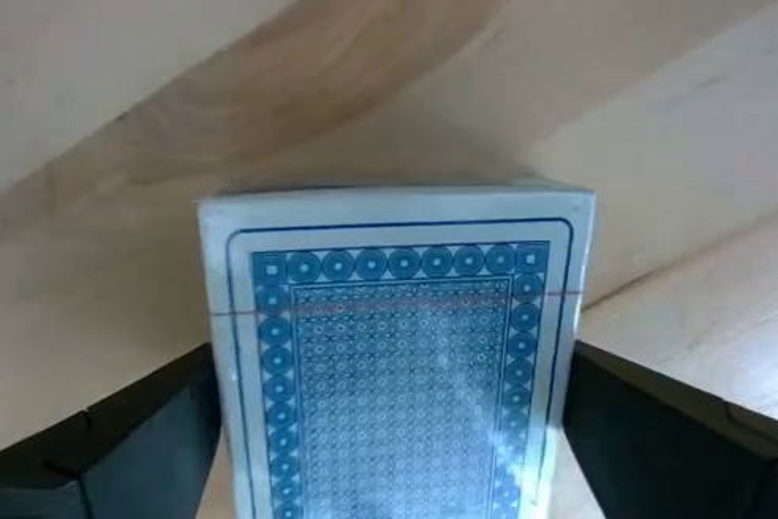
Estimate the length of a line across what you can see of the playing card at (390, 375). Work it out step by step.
Real span ≈ 6.3 cm
Edges: (220, 377), (566, 374)
Span in pixels = √((566 - 220)² + (377 - 374)²) = 346 px
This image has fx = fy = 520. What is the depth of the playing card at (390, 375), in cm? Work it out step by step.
Depth = focal length · real span / span in pixels = 520 · 6.3 / 346 = 9.5 cm
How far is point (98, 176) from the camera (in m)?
0.10
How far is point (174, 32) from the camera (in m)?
0.09
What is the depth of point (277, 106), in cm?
9.7
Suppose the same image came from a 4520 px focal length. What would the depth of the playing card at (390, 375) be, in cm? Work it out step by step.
Depth = focal length · real span / span in pixels = 4520 · 6.3 / 346 = 82.3 cm
